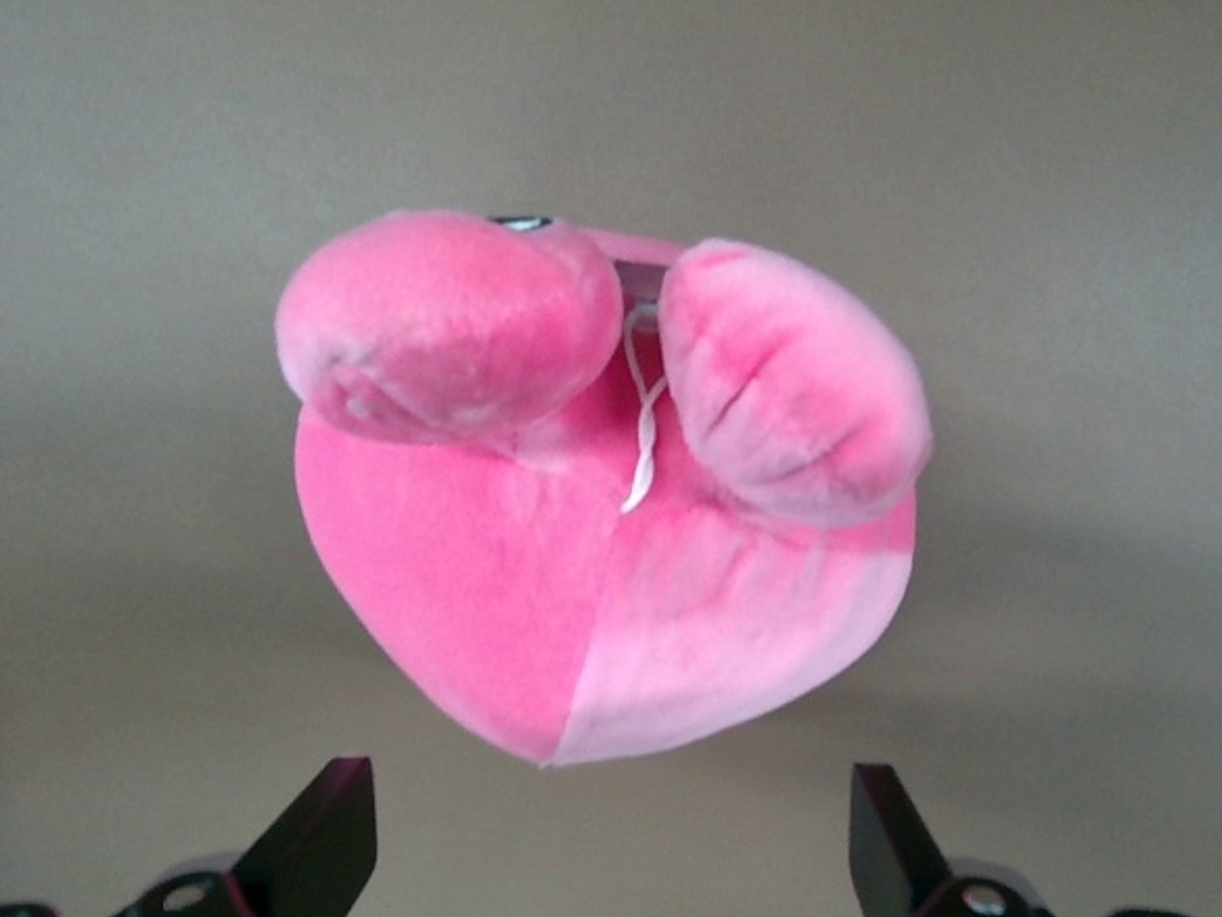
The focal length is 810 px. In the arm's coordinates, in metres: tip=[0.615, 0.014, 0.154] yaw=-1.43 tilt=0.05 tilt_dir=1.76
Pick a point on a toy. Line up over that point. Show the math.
Toy: at (612, 501)
Going straight down, the gripper lands at: (634, 723)
Offset right in the image ≈ -0.002 m
Offset up in the image ≈ 0.057 m
Image right, in the arm's axes = (cos(yaw), sin(yaw)) = (cos(-1.43), sin(-1.43)) = (0.140, -0.990)
Image up, in the arm's axes = (-sin(yaw), cos(yaw)) = (0.990, 0.140)
Move = offset right × image right + offset up × image up = -0.002 × (0.140, -0.990) + 0.057 × (0.990, 0.140) = (0.056, 0.010) m
Target = tip + move = (0.615, 0.014) + (0.056, 0.010) = (0.671, 0.024) m
Distance to move = √(0.056² + 0.010²) = 0.057 m
Lined up before moving (within 0.02 m)? 0.057 ≥ 0.02, so no
